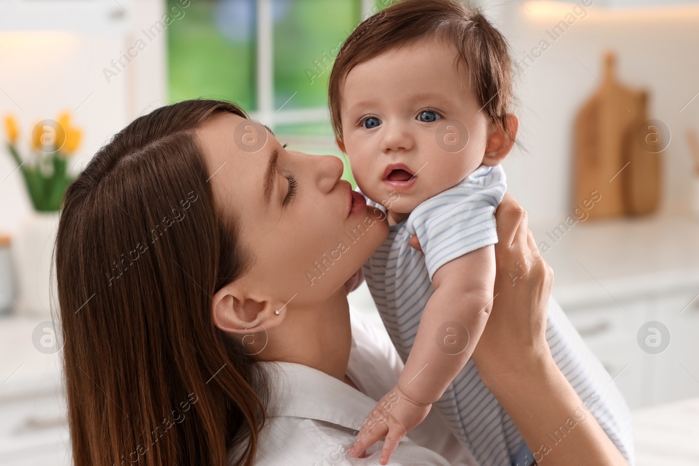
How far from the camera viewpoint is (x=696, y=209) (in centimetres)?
316

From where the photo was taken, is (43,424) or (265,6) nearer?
(43,424)

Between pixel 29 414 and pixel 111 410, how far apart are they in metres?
1.01

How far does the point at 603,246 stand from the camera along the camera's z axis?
277 cm

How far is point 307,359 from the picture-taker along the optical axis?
97 cm

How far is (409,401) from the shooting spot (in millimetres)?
819

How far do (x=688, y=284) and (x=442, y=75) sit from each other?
195 cm

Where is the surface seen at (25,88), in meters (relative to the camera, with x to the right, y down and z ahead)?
(-0.90, -0.41, 2.18)

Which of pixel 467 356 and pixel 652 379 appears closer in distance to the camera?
pixel 467 356

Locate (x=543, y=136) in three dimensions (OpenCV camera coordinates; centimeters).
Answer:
(73, -36, 291)

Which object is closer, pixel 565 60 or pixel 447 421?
pixel 447 421

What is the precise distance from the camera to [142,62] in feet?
7.60

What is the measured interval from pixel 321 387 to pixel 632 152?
7.91ft

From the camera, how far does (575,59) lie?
2.92 meters

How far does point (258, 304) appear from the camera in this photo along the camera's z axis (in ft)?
2.98

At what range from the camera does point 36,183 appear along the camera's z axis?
205 cm

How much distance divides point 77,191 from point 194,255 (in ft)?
0.56

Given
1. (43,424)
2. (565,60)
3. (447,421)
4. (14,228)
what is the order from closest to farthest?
1. (447,421)
2. (43,424)
3. (14,228)
4. (565,60)

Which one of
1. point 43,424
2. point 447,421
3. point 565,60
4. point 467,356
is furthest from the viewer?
point 565,60

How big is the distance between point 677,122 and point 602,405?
7.84ft

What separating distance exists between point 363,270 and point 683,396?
2.06 meters

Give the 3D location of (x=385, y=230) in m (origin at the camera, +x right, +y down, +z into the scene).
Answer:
(0.04, 0.00, 0.93)

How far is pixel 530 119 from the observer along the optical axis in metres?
2.79
